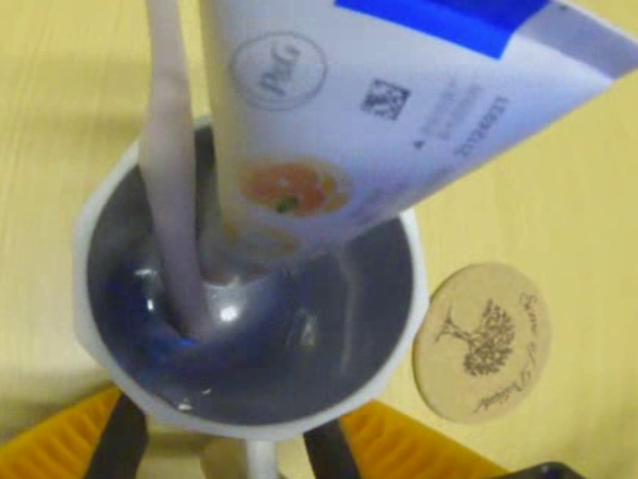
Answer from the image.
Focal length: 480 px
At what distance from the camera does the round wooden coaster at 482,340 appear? About 0.244 meters
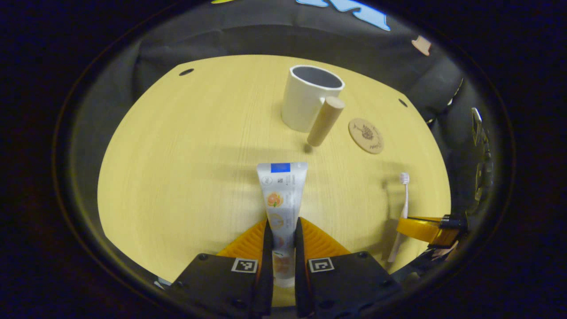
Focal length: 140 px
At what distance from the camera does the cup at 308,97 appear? About 0.136 meters
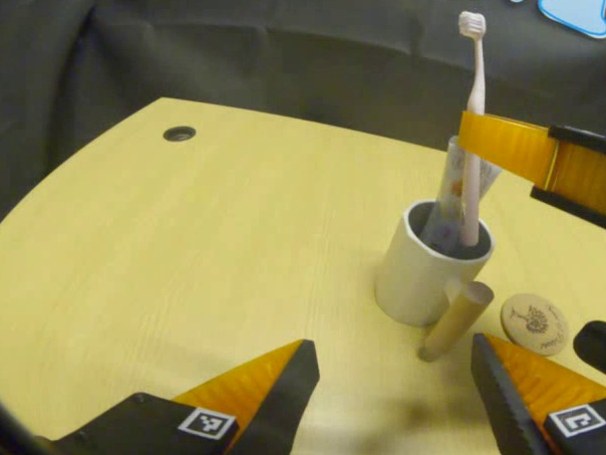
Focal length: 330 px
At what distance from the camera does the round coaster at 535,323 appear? About 0.270 meters
